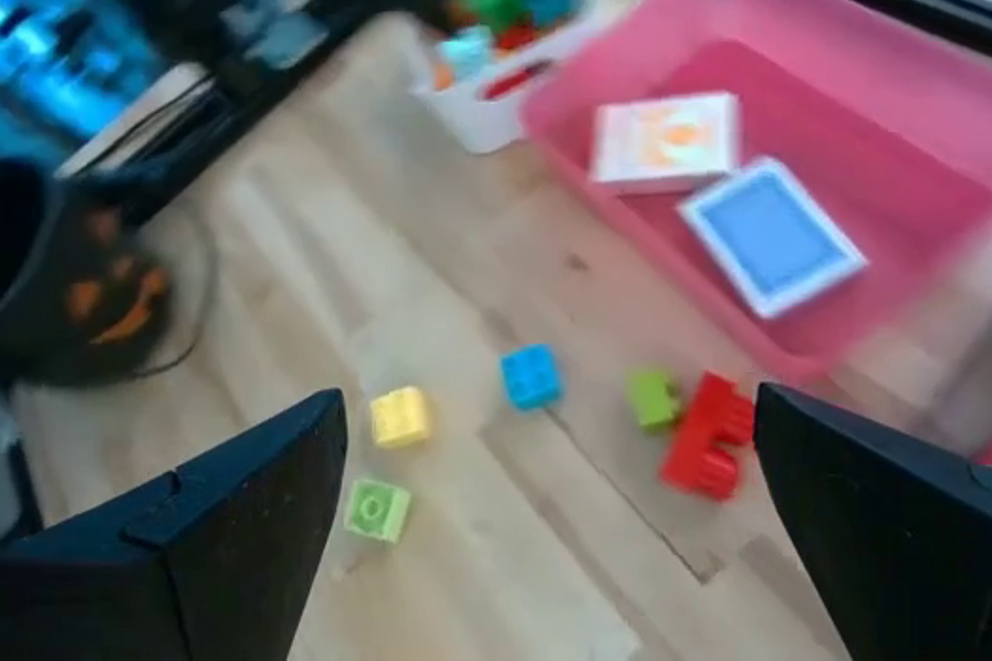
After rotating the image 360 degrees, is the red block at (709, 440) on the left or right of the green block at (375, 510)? right
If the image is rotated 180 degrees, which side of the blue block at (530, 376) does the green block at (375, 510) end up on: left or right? right
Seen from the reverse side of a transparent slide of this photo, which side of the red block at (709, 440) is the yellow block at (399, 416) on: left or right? right
